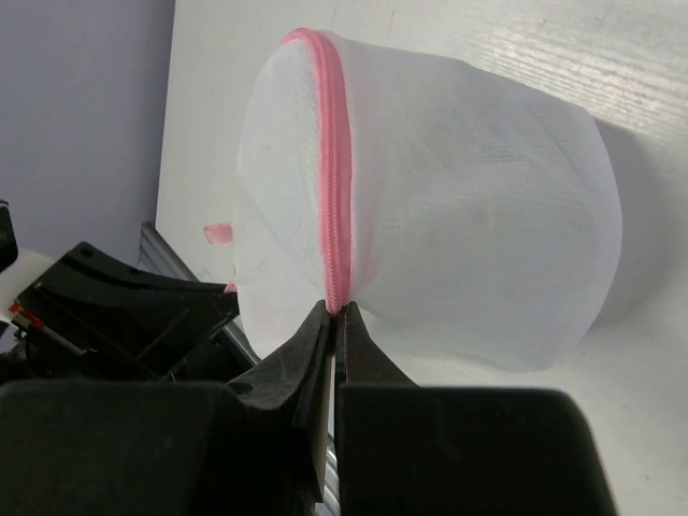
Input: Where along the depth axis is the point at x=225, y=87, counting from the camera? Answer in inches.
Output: Approximately 19.2 in.
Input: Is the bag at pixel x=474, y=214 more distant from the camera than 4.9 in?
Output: Yes.
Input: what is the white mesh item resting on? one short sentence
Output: It's resting on a pale, light-coloured surface.
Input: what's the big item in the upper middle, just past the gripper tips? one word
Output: Bag
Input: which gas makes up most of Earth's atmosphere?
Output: Nitrogen
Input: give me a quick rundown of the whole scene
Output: A black gripper is at the bottom of the view, with its tips at the pink zipper of a white mesh laundry bag. The bag sits on a pale surface, and part of another black mechanism shows on the left. A plain greyish area fills the upper left corner.
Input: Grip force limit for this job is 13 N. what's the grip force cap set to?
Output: 13 N
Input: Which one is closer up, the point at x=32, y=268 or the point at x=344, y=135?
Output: That would be the point at x=344, y=135.
